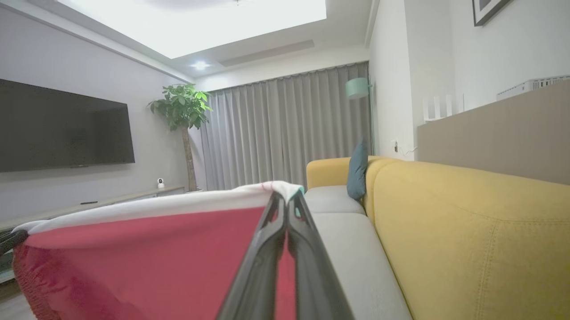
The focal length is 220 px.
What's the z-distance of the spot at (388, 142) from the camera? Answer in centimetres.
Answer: The spot at (388, 142) lies at roughly 233.8 centimetres from the camera.
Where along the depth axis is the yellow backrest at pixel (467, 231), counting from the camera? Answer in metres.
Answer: The depth of the yellow backrest at pixel (467, 231) is 0.370 metres.
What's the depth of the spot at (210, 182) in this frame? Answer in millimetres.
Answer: From where the picture was taken, the spot at (210, 182) is about 4205 millimetres away.
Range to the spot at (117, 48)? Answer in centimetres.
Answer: The distance between the lens and the spot at (117, 48) is 255.1 centimetres.
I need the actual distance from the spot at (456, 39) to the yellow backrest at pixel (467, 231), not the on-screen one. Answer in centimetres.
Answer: The distance from the spot at (456, 39) to the yellow backrest at pixel (467, 231) is 158.1 centimetres.
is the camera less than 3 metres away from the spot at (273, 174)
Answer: No
